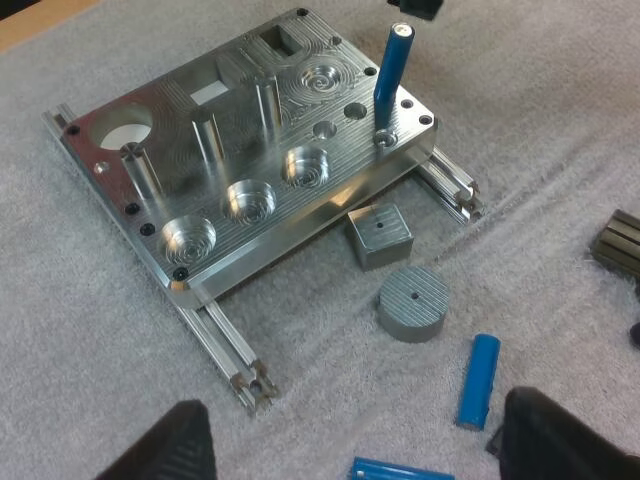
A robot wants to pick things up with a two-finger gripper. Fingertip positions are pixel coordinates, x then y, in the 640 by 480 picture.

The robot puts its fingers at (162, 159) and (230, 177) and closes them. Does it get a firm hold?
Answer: No

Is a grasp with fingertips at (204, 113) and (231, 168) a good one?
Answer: Yes

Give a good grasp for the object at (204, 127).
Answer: [[185, 149], [234, 137]]

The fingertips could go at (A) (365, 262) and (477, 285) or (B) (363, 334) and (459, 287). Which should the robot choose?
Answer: B

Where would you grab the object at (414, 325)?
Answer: [[365, 297], [459, 319]]

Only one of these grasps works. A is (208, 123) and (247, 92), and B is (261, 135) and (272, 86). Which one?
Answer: B

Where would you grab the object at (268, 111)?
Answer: [[249, 125], [286, 94]]

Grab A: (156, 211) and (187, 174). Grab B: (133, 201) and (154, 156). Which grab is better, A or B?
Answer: B

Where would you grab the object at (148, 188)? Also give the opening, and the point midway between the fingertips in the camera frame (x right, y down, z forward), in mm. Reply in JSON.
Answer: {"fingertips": [[117, 188], [169, 168]], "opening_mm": 38, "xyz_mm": [-134, -51, 434]}

